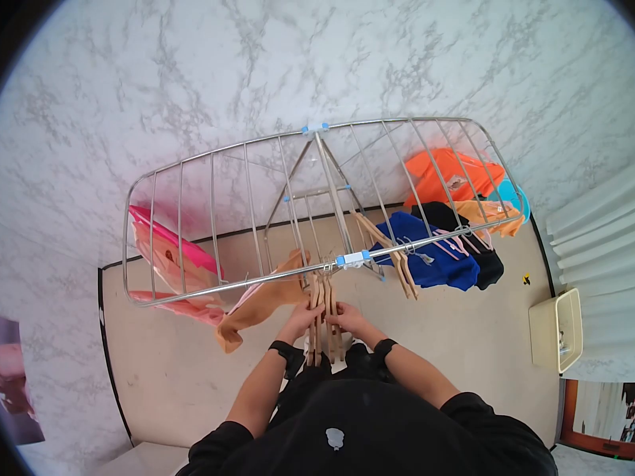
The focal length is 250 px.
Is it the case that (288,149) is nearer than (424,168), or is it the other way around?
(288,149)

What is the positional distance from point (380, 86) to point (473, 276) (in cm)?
76.5

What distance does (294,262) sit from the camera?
0.79m

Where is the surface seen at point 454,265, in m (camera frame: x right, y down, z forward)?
(0.538, 0.103, 0.849)

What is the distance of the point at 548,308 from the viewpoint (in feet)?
3.73

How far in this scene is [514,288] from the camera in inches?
60.49

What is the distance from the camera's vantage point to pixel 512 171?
1398 millimetres

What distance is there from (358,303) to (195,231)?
106.4 centimetres

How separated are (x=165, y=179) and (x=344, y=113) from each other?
0.73 m

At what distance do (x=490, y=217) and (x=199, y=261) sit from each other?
127.2 cm

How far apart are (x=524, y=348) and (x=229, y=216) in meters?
2.35

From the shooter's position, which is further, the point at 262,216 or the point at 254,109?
the point at 262,216

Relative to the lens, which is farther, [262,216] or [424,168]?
[262,216]

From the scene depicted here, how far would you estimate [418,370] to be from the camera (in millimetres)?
381

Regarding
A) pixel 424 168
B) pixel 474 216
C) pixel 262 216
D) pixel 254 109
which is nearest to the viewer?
pixel 254 109

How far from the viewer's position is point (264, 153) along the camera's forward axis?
2.916 ft

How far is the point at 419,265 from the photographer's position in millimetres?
1067

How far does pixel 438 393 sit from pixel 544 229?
2170mm

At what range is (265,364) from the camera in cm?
42.8

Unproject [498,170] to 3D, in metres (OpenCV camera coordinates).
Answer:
(0.844, -0.343, 0.890)

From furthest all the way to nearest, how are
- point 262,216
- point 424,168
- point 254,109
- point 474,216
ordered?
point 262,216 > point 424,168 > point 474,216 > point 254,109

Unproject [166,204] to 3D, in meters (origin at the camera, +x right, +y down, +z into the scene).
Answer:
(-0.730, -0.174, 1.006)

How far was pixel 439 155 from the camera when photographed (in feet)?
3.13
